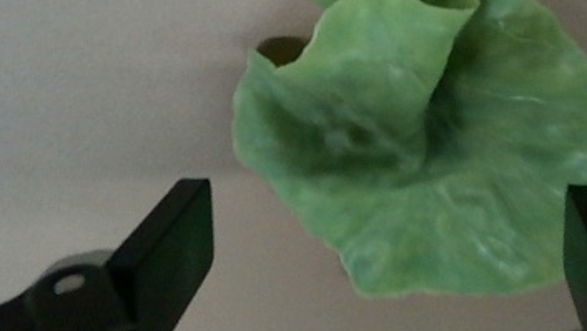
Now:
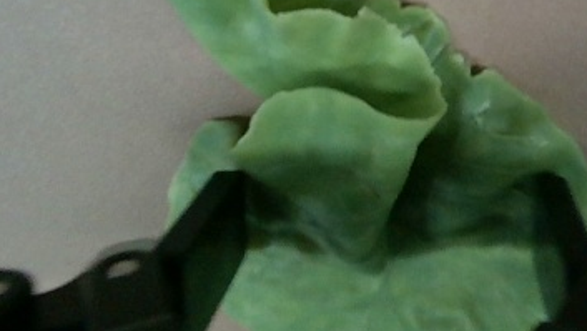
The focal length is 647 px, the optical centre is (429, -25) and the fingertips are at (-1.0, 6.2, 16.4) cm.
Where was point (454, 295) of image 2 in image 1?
[482, 176]
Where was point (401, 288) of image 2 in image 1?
[437, 167]
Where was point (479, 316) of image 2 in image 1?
[503, 194]
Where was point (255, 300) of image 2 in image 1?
[315, 185]
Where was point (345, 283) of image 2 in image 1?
[390, 165]
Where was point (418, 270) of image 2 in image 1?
[451, 151]
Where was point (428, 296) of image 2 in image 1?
[459, 176]
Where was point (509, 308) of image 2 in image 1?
[529, 186]
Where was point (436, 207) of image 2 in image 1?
[465, 97]
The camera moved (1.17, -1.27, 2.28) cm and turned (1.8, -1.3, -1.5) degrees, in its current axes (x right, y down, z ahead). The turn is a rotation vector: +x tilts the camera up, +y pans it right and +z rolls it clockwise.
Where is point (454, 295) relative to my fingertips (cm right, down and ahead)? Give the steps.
Match in image 1: (482, 176)
Lens distortion: small
Corrected for the turn = (482, 176) rotated by (-1.8, 1.3, 1.5) degrees = (492, 200)
Shift in y = 200 − 295 = -95 px
Pixels from centre = 200 − (-25) = 225 px
Depth = (focal length × move down − pixels from centre × move ahead) / shift = (647 × (-1.27) − 225 × 2.28) / (-95) = (-821.69 − 513) / (-95) = -1334.69 / (-95) = 14.0 cm
Right of the camera = (x − centre x) × depth / focal length = (454 − 429) × 14.0 / 647 = 0.5 cm
Down from the camera = (y − centre y) × depth / focal length = (295 − (-25)) × 14.0 / 647 = 6.9 cm
Offset = (right, down, depth) − fingertips = (0.5, 6.9, 14.0) − (-1.0, 6.2, 16.4) = (1.5, 0.7, -2.4) cm
Between the fingers? yes
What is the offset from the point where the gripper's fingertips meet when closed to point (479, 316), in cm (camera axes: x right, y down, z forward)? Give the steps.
Match in image 1: (503, 194)
Lens distortion: small
Corrected for the turn = (503, 194) rotated by (-1.8, 1.3, 1.5) degrees = (513, 220)
Shift in y = 220 − 316 = -96 px
Pixels from centre = 220 − (-25) = 245 px
Depth = (focal length × move down − pixels from centre × move ahead) / shift = (647 × (-1.27) − 245 × 2.28) / (-96) = (-821.69 − 558.6) / (-96) = -1380.29 / (-96) = 14.4 cm
Right of the camera = (x − centre x) × depth / focal length = (479 − 429) × 14.4 / 647 = 1.1 cm
Down from the camera = (y − centre y) × depth / focal length = (316 − (-25)) × 14.4 / 647 = 7.6 cm
Offset = (right, down, depth) − fingertips = (1.1, 7.6, 14.4) − (-1.0, 6.2, 16.4) = (2.1, 1.4, -2.0) cm
Between the fingers? maybe
